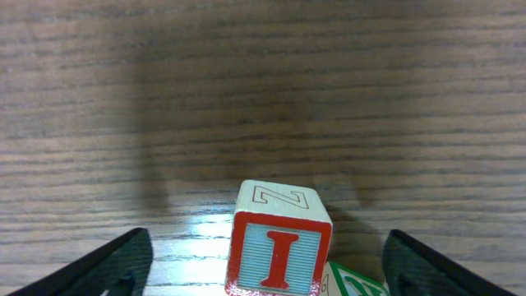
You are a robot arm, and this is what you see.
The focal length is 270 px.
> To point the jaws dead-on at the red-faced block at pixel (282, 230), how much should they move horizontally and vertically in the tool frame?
Right 0.6 cm / up 1.5 cm.
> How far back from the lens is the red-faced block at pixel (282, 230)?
8.0 cm.
